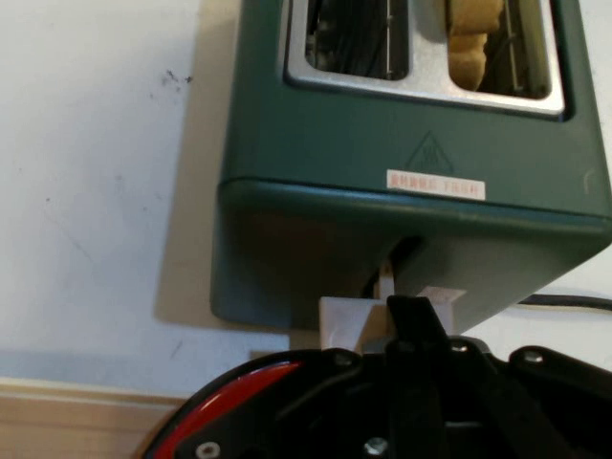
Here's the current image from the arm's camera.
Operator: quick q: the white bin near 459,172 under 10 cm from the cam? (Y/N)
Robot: No white bin in view, so I can't say.
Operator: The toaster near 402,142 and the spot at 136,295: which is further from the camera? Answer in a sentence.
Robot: From the camera's viewpoint, the farther of the toaster near 402,142 and the spot at 136,295 is the spot at 136,295.
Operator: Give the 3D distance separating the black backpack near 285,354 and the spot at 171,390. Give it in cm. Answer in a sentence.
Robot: I don't see any black backpack in this image.
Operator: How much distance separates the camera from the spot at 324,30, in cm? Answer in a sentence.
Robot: From the viewpoint of this photo, the spot at 324,30 is 29.5 cm away.
